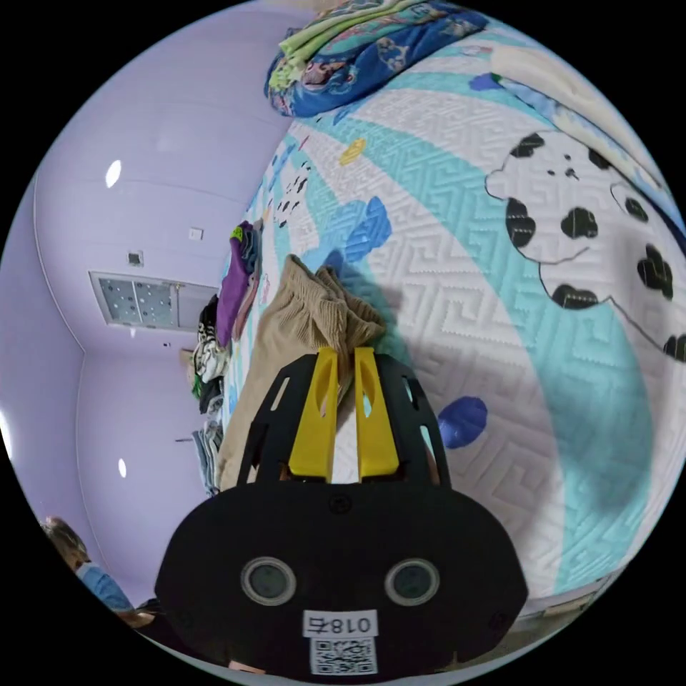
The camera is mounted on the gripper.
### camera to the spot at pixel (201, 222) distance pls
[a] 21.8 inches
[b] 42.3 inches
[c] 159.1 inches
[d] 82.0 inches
b

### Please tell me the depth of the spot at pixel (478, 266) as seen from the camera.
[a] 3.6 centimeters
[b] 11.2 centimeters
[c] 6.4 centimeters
b

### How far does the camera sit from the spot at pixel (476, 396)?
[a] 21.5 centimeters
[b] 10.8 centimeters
b

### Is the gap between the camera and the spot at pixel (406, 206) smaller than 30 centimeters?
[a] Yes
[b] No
a

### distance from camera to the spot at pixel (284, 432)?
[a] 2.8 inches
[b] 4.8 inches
a

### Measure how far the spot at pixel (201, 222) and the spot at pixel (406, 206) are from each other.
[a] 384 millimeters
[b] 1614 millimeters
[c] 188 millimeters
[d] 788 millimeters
b

